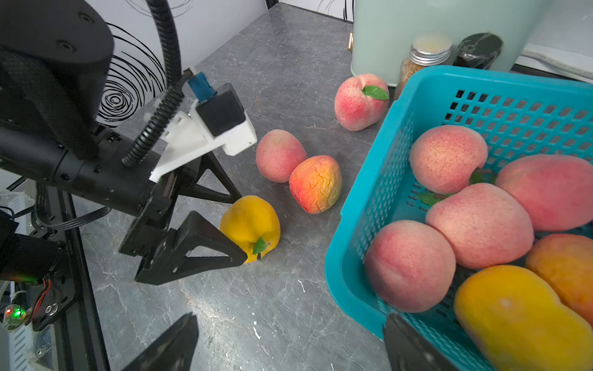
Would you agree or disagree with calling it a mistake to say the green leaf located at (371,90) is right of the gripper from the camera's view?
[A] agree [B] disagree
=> [B]
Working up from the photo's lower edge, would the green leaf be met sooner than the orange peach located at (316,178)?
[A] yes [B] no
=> [B]
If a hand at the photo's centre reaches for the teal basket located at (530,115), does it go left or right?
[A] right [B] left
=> [A]
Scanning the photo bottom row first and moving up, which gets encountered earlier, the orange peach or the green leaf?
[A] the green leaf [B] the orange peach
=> [B]
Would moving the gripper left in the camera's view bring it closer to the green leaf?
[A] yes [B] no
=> [B]
